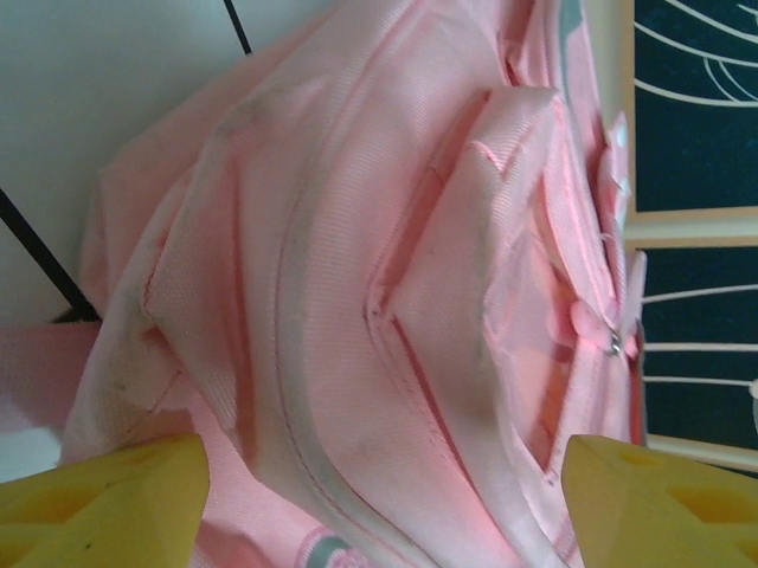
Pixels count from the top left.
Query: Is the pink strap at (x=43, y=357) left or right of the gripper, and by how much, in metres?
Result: left by 0.08 m
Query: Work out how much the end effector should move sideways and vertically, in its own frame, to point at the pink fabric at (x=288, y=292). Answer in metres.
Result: left by 0.02 m / up by 0.03 m
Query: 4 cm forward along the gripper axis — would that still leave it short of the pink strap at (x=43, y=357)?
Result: no
